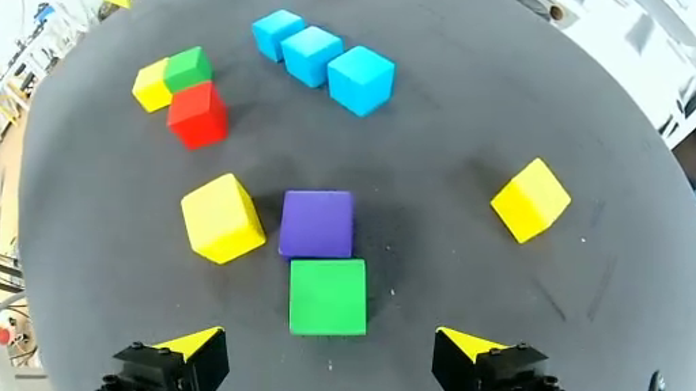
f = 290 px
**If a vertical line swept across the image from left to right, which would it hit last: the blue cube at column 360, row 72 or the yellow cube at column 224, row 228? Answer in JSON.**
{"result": "the blue cube"}

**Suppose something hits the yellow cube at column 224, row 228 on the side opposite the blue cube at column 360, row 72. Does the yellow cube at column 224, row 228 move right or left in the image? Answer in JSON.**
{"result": "right"}

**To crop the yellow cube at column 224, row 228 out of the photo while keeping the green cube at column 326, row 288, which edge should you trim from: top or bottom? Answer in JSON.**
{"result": "top"}

